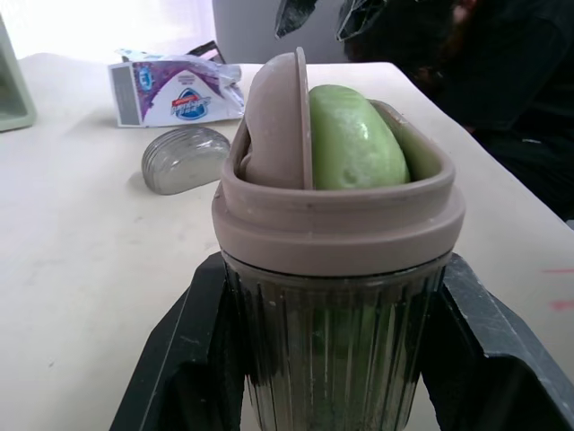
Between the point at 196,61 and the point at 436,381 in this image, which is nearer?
the point at 436,381

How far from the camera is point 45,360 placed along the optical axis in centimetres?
13.3

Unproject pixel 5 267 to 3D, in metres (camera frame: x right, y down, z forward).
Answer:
(-0.145, 0.024, 0.177)

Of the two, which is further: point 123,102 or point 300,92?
point 123,102

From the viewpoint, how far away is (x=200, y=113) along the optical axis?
0.333m

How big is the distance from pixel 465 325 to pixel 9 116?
16.63 inches

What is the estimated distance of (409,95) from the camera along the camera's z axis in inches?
16.82

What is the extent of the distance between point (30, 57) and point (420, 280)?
2.460 feet

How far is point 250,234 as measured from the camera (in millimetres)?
57

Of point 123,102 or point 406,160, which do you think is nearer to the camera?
point 406,160

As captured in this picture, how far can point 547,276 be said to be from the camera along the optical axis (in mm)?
168

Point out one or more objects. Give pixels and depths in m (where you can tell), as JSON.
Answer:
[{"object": "soap case", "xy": [335, 313]}, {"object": "soap bar", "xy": [354, 139], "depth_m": 0.063}]

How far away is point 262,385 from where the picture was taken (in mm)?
76

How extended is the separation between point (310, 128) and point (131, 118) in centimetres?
32.0

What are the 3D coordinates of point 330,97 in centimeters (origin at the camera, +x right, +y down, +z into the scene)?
(0.8, -2.3, 6.6)

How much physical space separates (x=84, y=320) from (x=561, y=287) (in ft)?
0.700

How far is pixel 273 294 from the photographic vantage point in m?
0.060

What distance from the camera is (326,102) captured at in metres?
0.065
